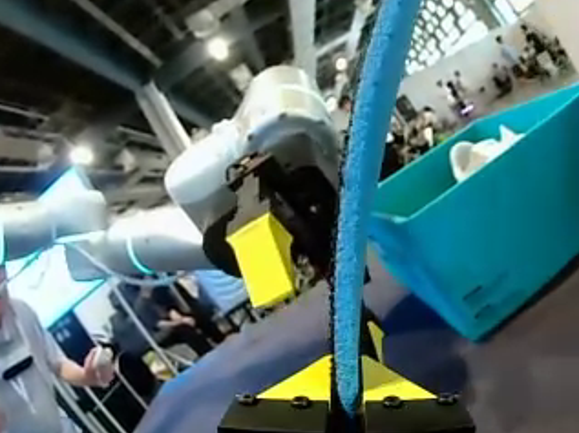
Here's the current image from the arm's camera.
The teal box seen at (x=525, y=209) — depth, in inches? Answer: 11.9 inches
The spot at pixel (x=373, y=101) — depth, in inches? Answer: 3.1 inches
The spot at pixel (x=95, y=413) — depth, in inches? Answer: 93.8 inches
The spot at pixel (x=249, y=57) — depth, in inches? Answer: 291.7 inches
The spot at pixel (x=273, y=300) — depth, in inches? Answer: 6.5 inches
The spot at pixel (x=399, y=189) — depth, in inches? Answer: 25.9 inches
